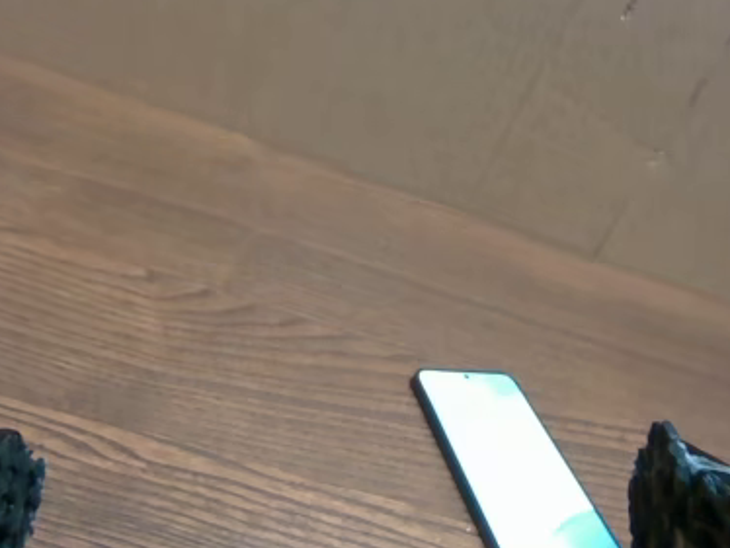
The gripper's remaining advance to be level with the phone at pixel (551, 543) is 14.4 cm.
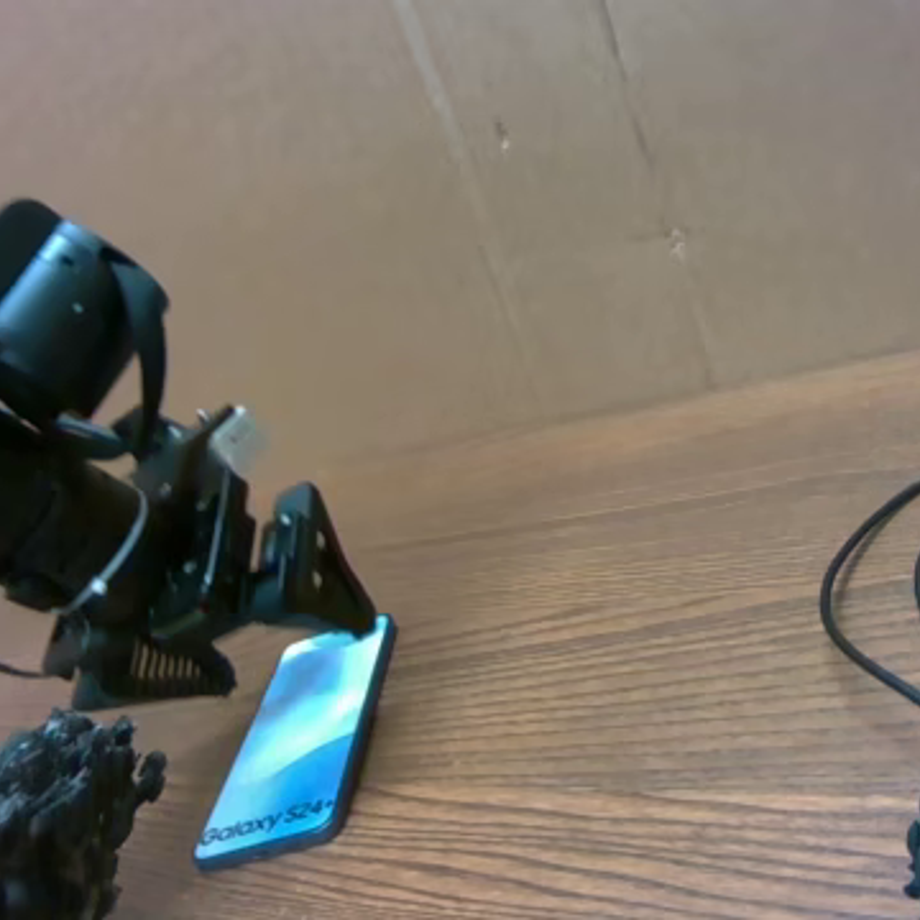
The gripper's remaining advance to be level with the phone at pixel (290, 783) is 22.4 cm.
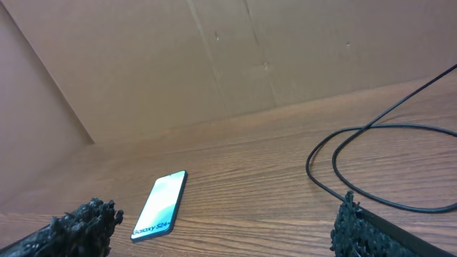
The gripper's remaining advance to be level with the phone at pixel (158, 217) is 22.6 cm.
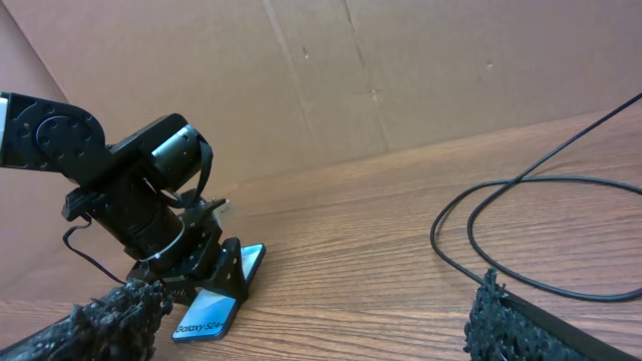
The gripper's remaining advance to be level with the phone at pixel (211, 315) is 21.1 cm.
